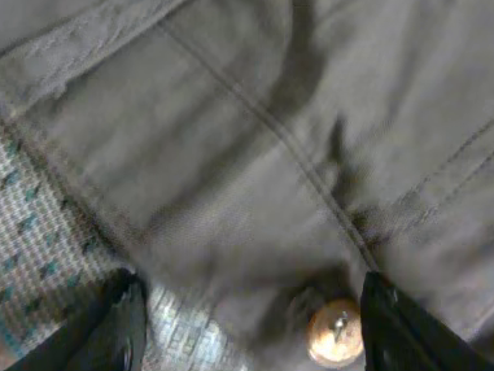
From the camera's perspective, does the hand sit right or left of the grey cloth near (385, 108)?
Left
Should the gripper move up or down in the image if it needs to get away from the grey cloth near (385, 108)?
Down
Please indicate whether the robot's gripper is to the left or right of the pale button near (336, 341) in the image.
Left
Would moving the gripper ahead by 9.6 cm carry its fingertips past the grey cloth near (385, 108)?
Yes
